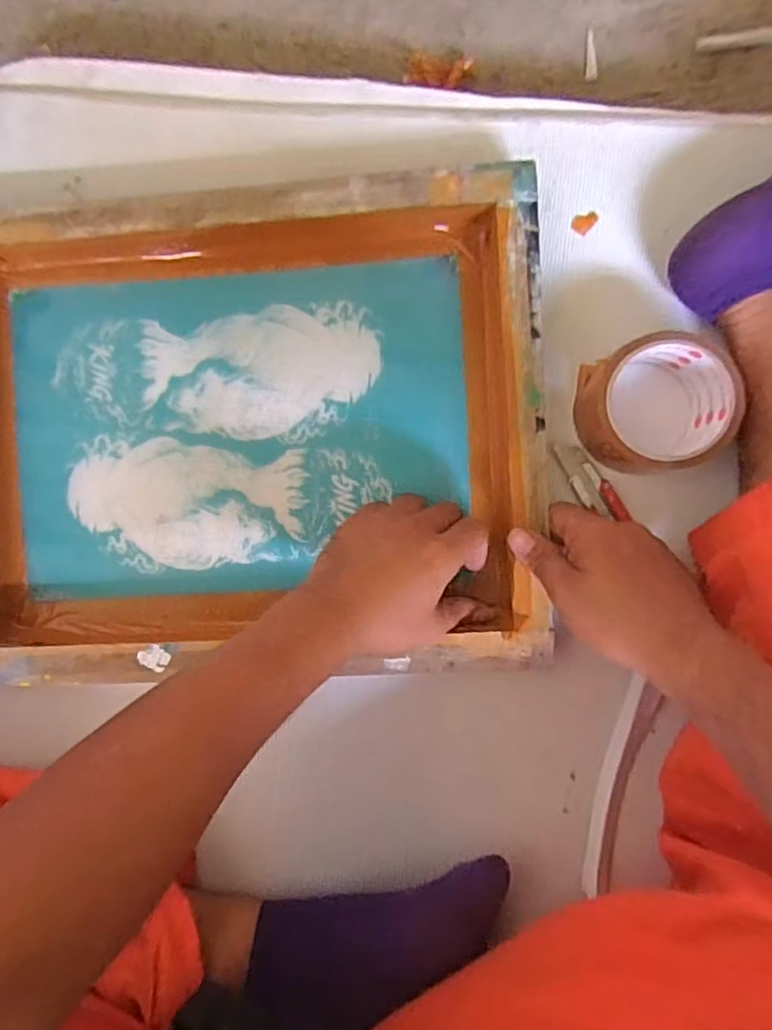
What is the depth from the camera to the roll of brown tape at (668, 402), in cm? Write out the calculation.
Edges: (572, 402), (744, 402)
True size across the view ≈ 12.2 cm
Size in the image = 744 - 572 = 172 px
Focal length ≈ 610 px
Depth = focal length × true size / size in the image = 610 × 12.2 / 172 = 43.3 cm
